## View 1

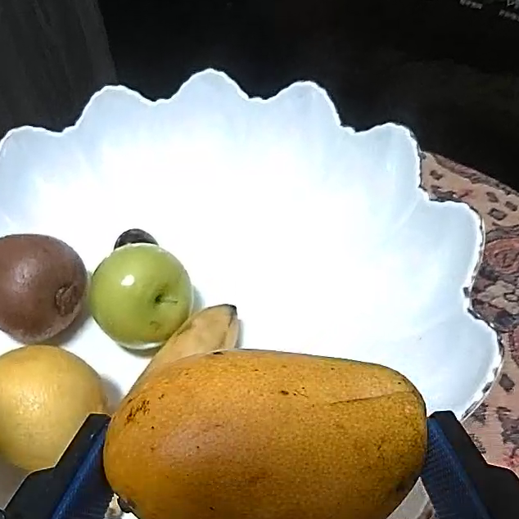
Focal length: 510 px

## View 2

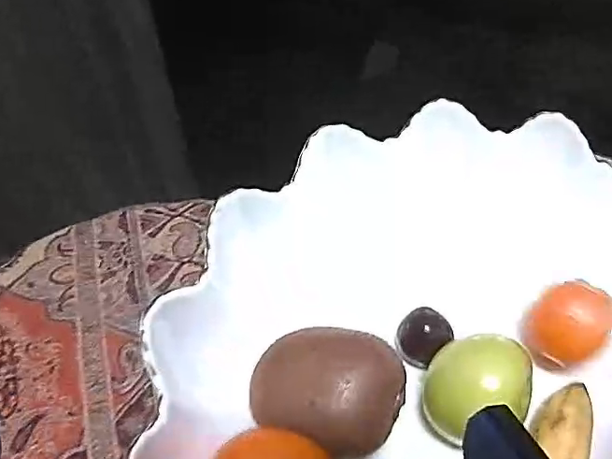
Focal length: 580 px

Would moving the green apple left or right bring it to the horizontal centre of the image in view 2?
Left

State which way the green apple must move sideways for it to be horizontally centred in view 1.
Right

